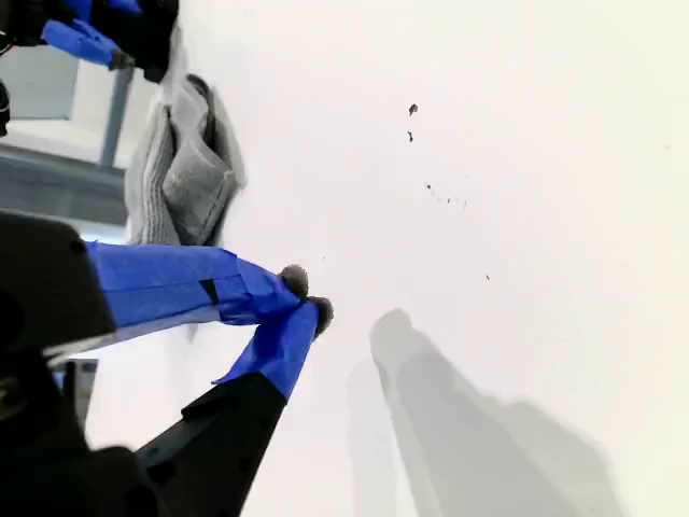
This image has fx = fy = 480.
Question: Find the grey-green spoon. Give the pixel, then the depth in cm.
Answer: not found

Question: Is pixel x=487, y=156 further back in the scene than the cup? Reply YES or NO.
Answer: not in view

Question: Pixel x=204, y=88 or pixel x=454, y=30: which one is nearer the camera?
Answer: pixel x=454, y=30

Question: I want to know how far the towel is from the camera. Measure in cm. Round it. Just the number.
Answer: 32

